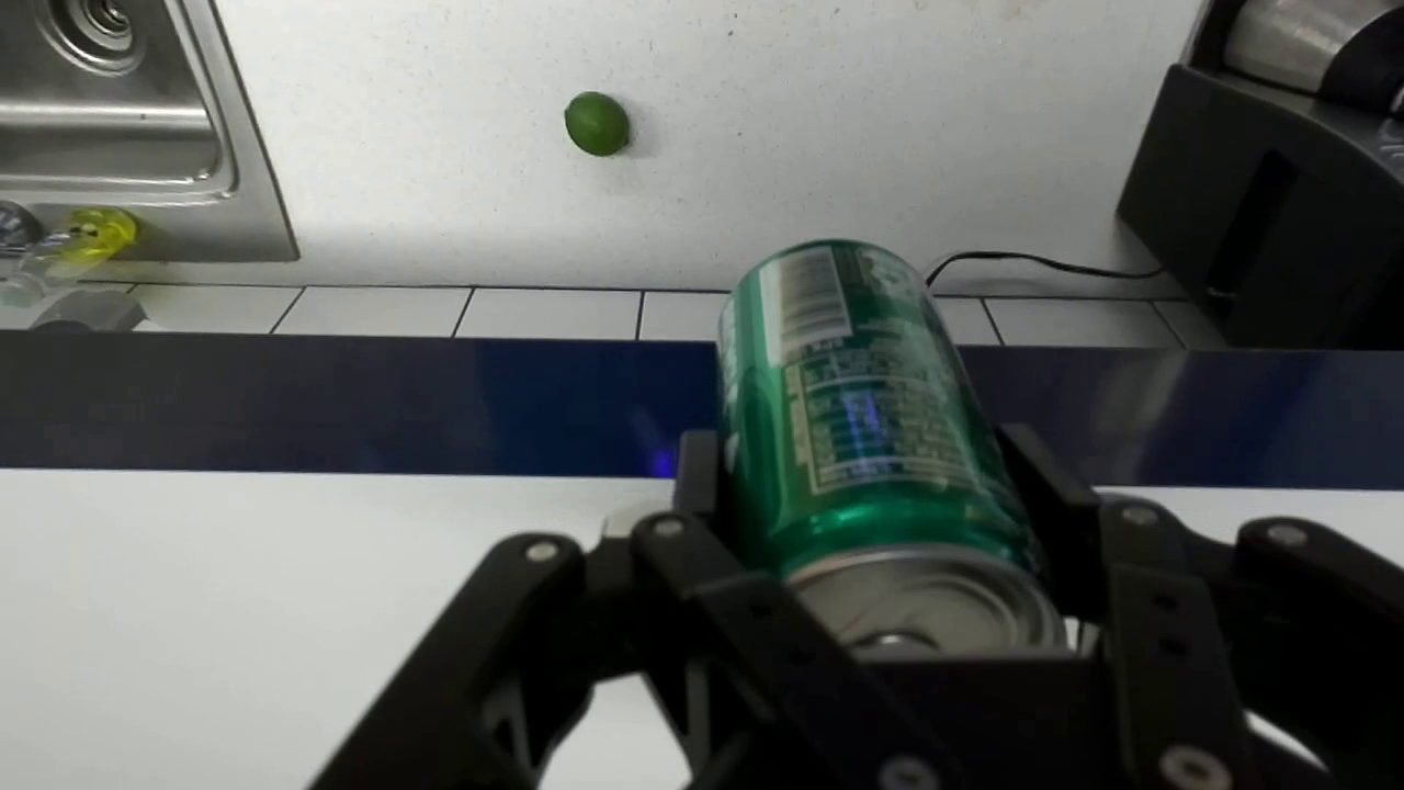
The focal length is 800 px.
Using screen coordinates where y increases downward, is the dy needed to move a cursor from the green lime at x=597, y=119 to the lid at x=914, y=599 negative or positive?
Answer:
Positive.
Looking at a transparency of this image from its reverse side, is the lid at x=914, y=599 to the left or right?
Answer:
Left.
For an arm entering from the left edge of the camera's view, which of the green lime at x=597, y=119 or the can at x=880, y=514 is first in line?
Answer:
The green lime.
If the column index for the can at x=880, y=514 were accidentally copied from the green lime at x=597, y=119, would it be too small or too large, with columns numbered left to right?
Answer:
Too small.
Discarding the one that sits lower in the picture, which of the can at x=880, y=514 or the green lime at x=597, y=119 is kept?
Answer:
The green lime.
